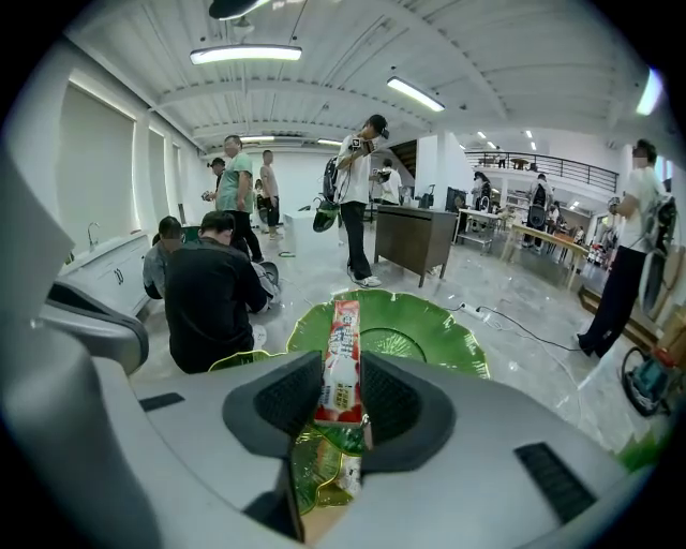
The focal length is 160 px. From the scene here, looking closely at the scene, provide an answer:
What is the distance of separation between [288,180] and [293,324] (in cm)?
439.0

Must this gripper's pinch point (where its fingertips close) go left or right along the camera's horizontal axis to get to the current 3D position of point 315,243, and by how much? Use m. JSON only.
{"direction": "left", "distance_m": 0.426}

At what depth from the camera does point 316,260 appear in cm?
226.8

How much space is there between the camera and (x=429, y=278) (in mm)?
1726

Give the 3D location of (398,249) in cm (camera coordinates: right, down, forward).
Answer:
(61.5, -26.7, 170.4)

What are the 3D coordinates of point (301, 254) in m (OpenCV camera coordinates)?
(-0.636, -0.298, 2.478)

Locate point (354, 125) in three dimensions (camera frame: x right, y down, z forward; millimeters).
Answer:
(303, -3714, 3208)

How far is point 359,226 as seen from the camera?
1503 mm

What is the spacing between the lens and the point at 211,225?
664 millimetres

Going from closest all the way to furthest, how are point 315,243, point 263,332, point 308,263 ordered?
point 263,332 < point 308,263 < point 315,243

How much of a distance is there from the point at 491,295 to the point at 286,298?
2108 millimetres

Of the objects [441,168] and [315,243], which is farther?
[441,168]

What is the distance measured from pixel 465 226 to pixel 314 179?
4.204 meters

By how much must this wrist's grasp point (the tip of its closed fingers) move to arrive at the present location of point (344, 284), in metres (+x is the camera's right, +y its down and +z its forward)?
(0.031, 0.061, 1.531)

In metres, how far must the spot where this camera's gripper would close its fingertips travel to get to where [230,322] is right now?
0.661

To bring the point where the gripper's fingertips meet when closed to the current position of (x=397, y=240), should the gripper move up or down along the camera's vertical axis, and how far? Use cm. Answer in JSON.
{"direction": "up", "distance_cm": 41.3}

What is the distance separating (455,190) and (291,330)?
460.4 centimetres

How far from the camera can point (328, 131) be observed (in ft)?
11.232

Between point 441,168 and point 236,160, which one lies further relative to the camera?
point 441,168

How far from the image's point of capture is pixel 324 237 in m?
2.629

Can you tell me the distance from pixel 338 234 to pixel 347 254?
1.747 feet

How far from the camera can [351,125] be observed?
10.571 feet

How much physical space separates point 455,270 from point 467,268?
290 millimetres

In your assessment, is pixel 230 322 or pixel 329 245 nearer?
pixel 230 322

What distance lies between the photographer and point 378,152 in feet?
14.874

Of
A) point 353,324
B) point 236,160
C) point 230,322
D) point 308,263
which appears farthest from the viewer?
point 308,263

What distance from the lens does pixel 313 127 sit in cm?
315.5
